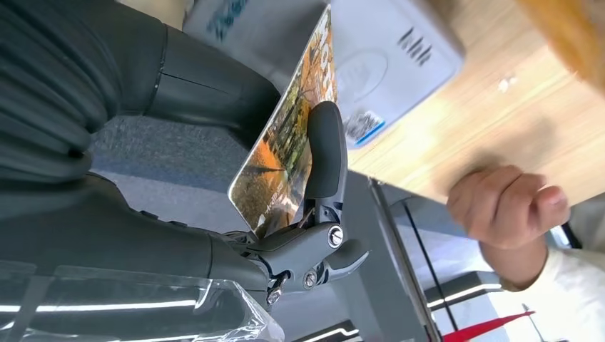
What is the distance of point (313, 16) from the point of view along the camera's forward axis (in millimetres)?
127

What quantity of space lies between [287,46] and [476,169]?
0.859 feet

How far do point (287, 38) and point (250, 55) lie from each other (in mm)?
19

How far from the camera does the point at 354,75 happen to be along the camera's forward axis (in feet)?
0.494

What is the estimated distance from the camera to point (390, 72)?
15.3cm

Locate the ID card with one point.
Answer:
(285, 142)

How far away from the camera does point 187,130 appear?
1.244m

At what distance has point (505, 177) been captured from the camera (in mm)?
292

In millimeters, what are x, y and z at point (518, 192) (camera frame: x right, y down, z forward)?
(198, 17, 279)

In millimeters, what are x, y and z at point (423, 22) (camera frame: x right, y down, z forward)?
(53, -67, 134)

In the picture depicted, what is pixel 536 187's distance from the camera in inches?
10.89

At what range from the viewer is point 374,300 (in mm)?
979

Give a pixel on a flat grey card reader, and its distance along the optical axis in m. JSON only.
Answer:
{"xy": [400, 50], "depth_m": 0.143}

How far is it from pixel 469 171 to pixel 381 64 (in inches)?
8.56

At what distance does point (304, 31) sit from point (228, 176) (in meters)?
1.444

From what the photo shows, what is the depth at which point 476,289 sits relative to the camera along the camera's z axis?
14.222 feet
